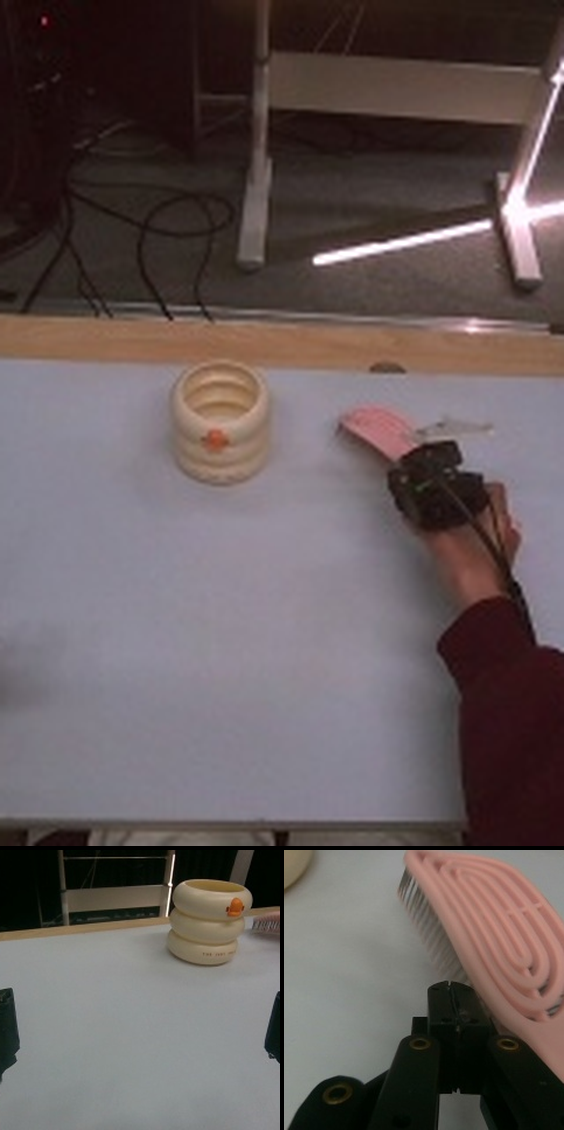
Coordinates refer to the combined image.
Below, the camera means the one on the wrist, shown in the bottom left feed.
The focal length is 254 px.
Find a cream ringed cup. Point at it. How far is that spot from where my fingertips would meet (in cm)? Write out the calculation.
Where the fingertips would meet: pixel (139, 1006), depth ~ 11.4 cm
Cream ringed cup: pixel (208, 924), depth ~ 32.3 cm
Ahead = object depth - fingertip depth = 32.3 - 11.4 = 20.9 cm
Right of the fingertips ~ 10.6 cm
Down from the fingertips ~ -9.2 cm
Distance = sqrt(ahead**2 + right**2 + down**2) = sqrt(20.9**2 + 10.6**2 + (-9.2)**2) = 25.2 cm
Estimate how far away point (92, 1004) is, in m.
0.277
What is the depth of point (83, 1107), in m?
0.180
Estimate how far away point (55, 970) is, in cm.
33.4
